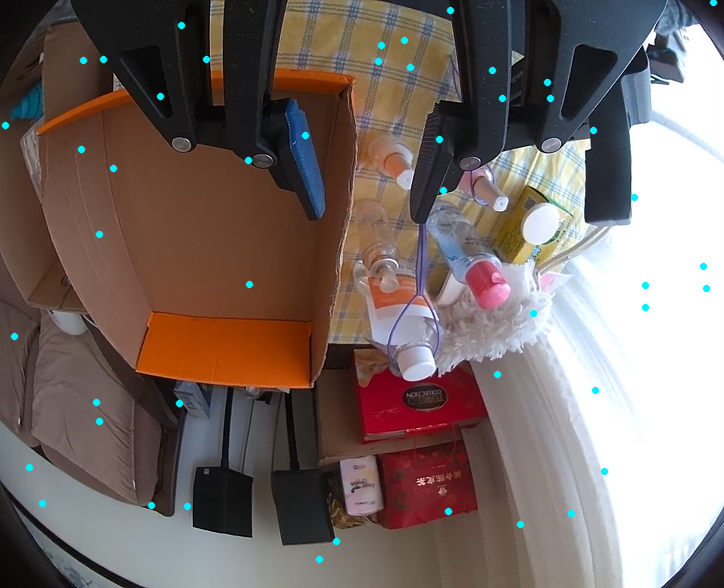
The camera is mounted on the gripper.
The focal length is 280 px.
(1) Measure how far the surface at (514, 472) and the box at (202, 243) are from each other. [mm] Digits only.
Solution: 653
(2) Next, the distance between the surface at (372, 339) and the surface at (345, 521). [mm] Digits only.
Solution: 756
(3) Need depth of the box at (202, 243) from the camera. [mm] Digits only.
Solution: 257
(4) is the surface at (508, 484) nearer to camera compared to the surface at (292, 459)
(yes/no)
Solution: yes
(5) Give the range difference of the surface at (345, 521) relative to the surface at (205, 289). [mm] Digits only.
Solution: 323
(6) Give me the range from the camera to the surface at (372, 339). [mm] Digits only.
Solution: 260
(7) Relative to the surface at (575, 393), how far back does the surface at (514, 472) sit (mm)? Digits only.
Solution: 71
